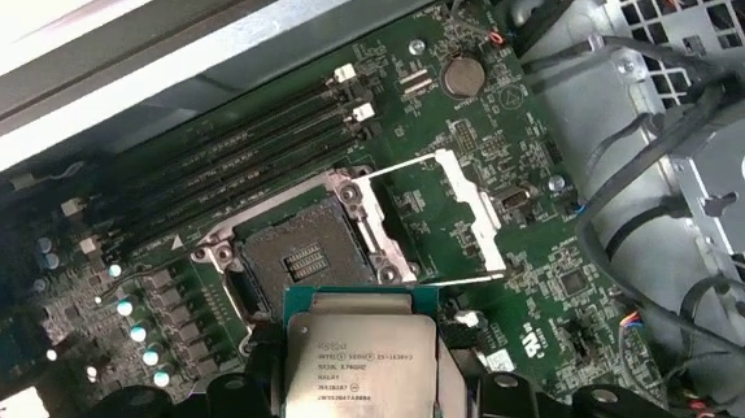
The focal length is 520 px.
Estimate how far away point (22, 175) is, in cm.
21.9
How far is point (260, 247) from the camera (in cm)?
26.4
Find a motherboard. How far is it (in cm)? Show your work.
Position in the image: (396, 162)
Edge pixels: (71, 388), (568, 177)
Apparent size = √((568 - 71)² + (388 - 177)²) = 540 px
Physical size ≈ 28.4 cm
Distance = focal length · physical size / apparent size = 520 · 28.4 / 540 = 27.3 cm
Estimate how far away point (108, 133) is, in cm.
22.5
